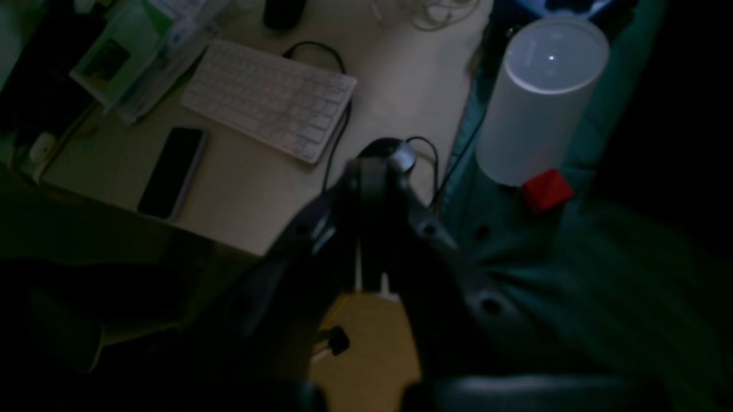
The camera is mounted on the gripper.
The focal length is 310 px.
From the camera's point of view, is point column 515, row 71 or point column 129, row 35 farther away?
point column 129, row 35
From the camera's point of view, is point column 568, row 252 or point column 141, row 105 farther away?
point column 141, row 105
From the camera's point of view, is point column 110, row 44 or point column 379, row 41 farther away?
point column 110, row 44
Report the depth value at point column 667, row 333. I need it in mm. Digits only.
238
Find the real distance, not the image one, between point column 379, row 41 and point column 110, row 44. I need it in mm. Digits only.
532
